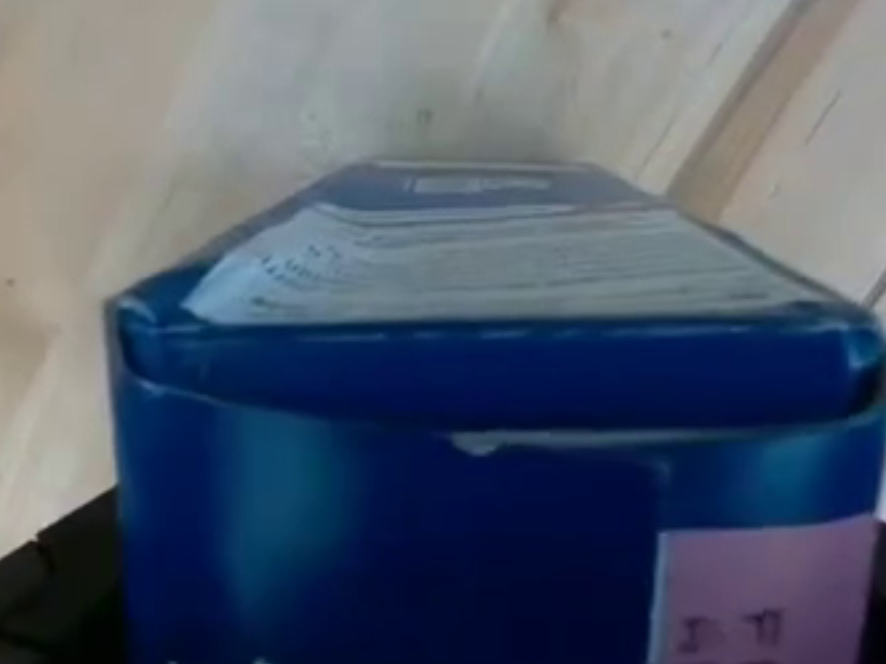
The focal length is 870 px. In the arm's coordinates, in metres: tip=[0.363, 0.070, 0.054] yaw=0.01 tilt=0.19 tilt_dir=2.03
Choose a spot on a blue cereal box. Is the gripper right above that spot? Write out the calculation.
Blue cereal box: at (500, 465)
Going straight down, the gripper lands at: (459, 477)
Gap right in the picture: about 0.001 m
Gap up in the picture: about 0.022 m
Picture right, in the arm's axes = (cos(yaw), sin(yaw)) = (cos(0.01), sin(0.01)) = (1.000, 0.010)
Picture up, in the arm's axes = (-sin(yaw), cos(yaw)) = (-0.010, 1.000)
Move = gap right * picture right + gap up * picture up = 0.001 * (1.000, 0.010) + 0.022 * (-0.010, 1.000) = (0.001, 0.022) m
Target = tip + move = (0.363, 0.070) + (0.001, 0.022) = (0.364, 0.092) m
Distance to move = sqrt(0.001^2 + 0.022^2) = 0.022 m
Lined up (within 0.02 m)? 0.022 >= 0.02, so no
